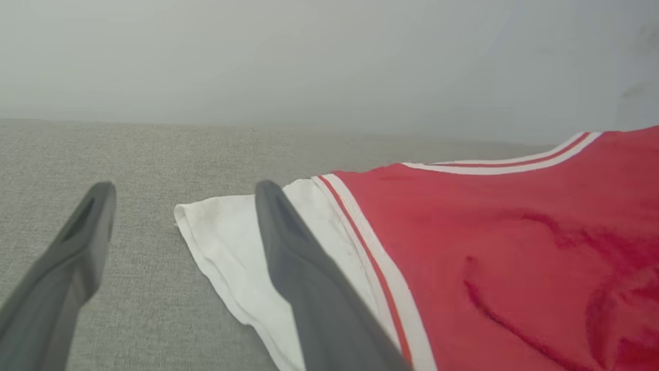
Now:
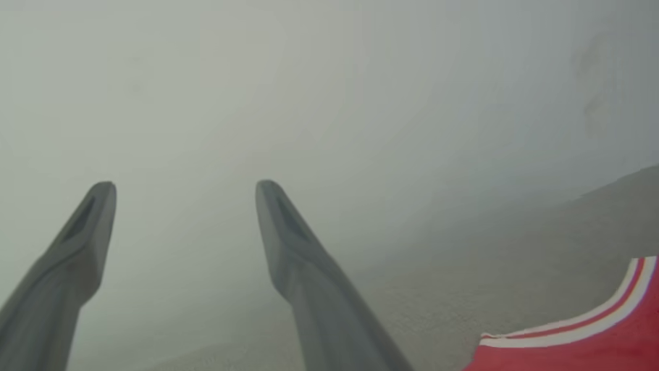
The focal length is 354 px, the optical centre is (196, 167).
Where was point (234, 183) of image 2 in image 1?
[246, 10]
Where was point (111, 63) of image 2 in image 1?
out of view
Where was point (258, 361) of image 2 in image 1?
[206, 133]
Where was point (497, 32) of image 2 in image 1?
out of view
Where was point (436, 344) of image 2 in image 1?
[358, 159]
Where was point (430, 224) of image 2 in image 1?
[412, 126]
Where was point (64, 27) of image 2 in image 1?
out of view
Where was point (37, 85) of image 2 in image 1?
out of view
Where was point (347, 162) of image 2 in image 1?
[360, 29]
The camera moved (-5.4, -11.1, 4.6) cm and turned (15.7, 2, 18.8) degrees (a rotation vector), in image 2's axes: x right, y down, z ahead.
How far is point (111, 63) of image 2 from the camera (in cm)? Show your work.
In image 1: out of view, so can't triangulate
Depth ≈ 42.5 cm
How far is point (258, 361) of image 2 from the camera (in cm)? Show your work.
In image 1: (206, 133)
Lens distortion: small
Without the rotation = (206, 133) rotated by (-15.7, -2, -18.8) degrees = (198, 230)
Shift in y = 230 − 361 = -131 px
Pixels from centre = 230 − 167 = 63 px
Depth = (focal length × move down − pixels from centre × move ahead) / shift = (354 × (-11.1) − 63 × 4.6) / (-131) = (-3929.4 − 289.8) / (-131) = -4219.2 / (-131) = 32.2 cm
